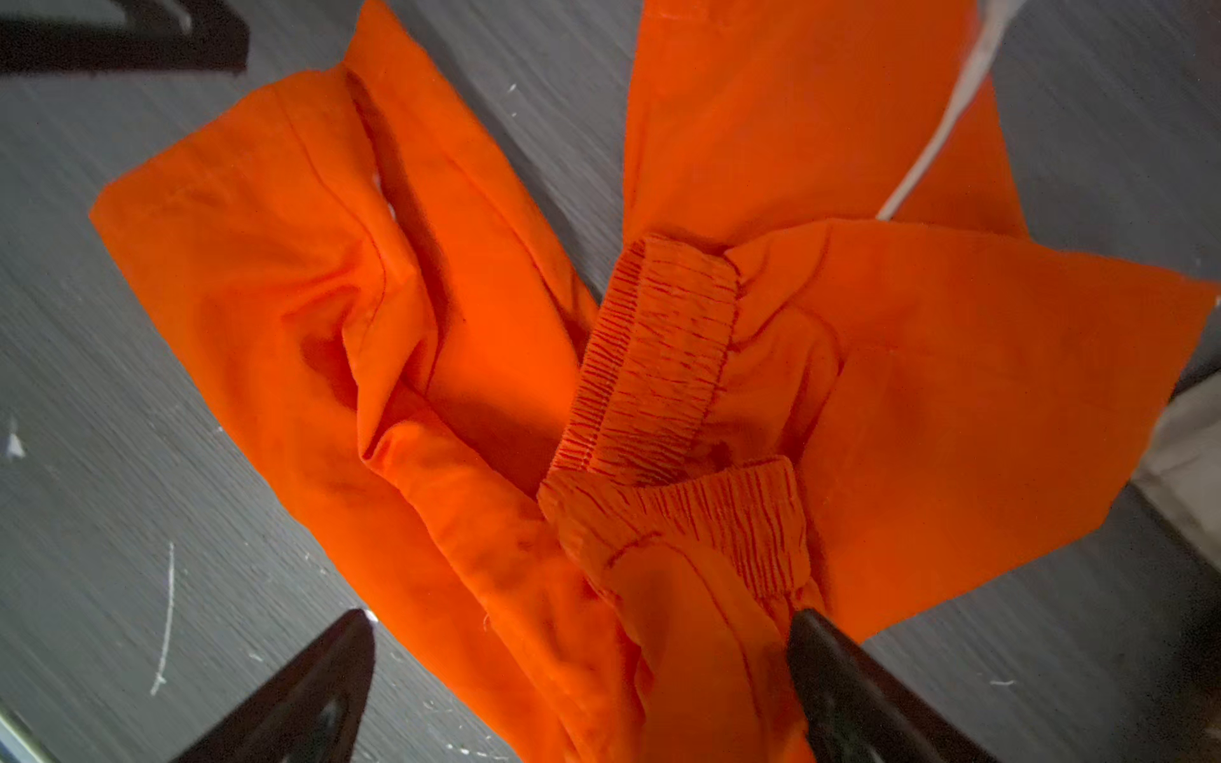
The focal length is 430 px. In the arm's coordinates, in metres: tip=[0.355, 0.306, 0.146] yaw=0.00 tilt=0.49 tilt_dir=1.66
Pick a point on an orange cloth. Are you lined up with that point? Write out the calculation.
Orange cloth: at (396, 297)
Where the gripper would land: (592, 493)
Gap right in the image: about -0.087 m
Gap up in the image: about 0.089 m
Image right, in the arm's axes = (cos(yaw), sin(yaw)) = (cos(0.00), sin(0.00)) = (1.000, 0.000)
Image up, in the arm's axes = (-sin(yaw), cos(yaw)) = (0.000, 1.000)
Move = gap right * image right + gap up * image up = -0.087 * (1.000, 0.000) + 0.089 * (0.000, 1.000) = (-0.087, 0.089) m
Goal = tip + move = (0.355, 0.306) + (-0.087, 0.089) = (0.268, 0.395) m
Length of the move = sqrt((-0.087)^2 + 0.089^2) = 0.124 m
Lined up (within 0.02 m)? 0.124 >= 0.02, so no
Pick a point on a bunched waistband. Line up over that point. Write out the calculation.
Bunched waistband: at (654, 369)
Where the gripper would land: (592, 493)
Gap right in the image: about 0.027 m
Gap up in the image: about 0.058 m
Image right, in the arm's axes = (cos(yaw), sin(yaw)) = (cos(0.00), sin(0.00)) = (1.000, 0.000)
Image up, in the arm's axes = (-sin(yaw), cos(yaw)) = (0.000, 1.000)
Move = gap right * image right + gap up * image up = 0.027 * (1.000, 0.000) + 0.058 * (0.000, 1.000) = (0.027, 0.058) m
Goal = tip + move = (0.355, 0.306) + (0.027, 0.058) = (0.382, 0.364) m
Length of the move = sqrt(0.027^2 + 0.058^2) = 0.064 m
Lined up already (within 0.02 m)? 0.064 >= 0.02, so no
